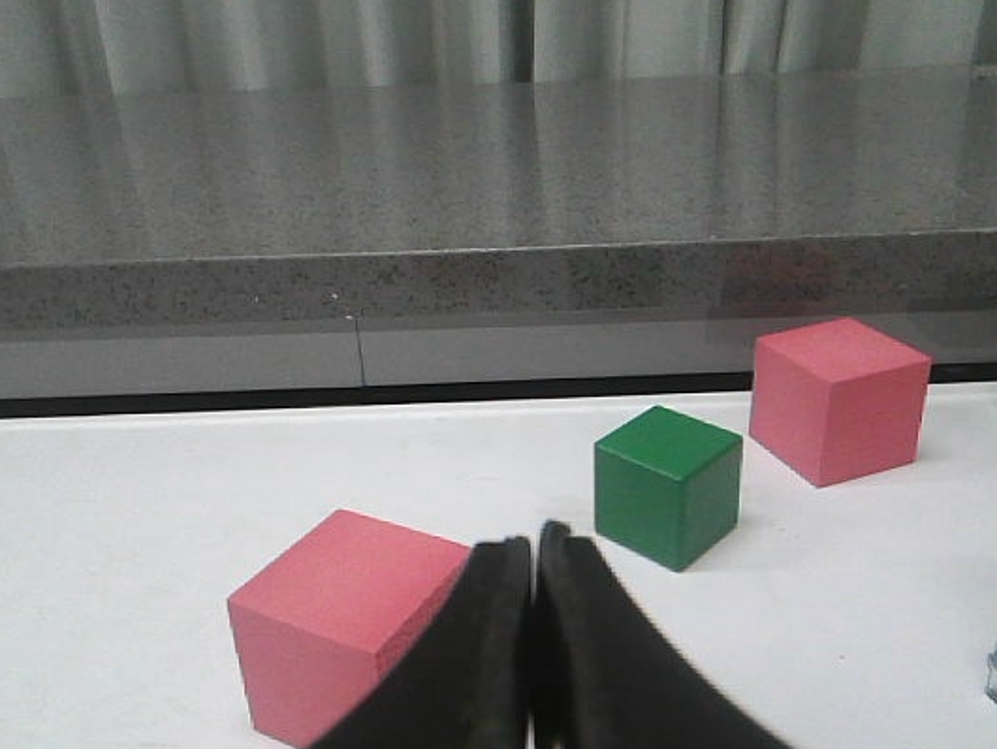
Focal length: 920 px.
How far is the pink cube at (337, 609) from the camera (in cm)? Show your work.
True size ≈ 8.2 cm
Edge pixels: (246, 693), (423, 532)
Apparent size = √((423 − 246)² + (693 − 532)²) = 239 px
Depth = focal length × true size / apparent size = 920 × 8.2 / 239 = 31.6 cm
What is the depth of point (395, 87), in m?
1.088
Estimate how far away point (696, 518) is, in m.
0.404
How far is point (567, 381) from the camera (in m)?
0.569
